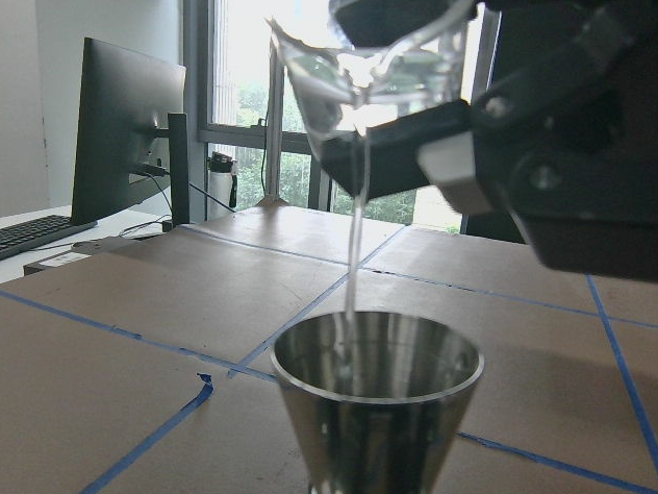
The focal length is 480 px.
### Need the farther of the point at 475,296 and the cup at 370,70 from the camera.
the point at 475,296

### Which object, the point at 270,199 or the point at 556,418, has more distance to the camera?
the point at 270,199

### Q: distance between the cup at 370,70 and the point at 475,296, in centimetres?
66.1 cm

